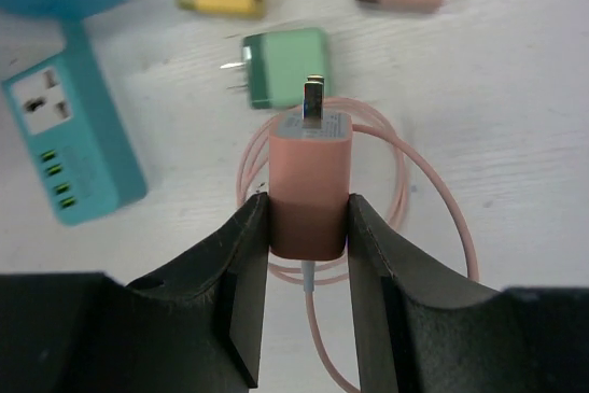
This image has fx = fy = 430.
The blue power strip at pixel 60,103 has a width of 56 millimetres.
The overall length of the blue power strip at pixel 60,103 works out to 98 millimetres.
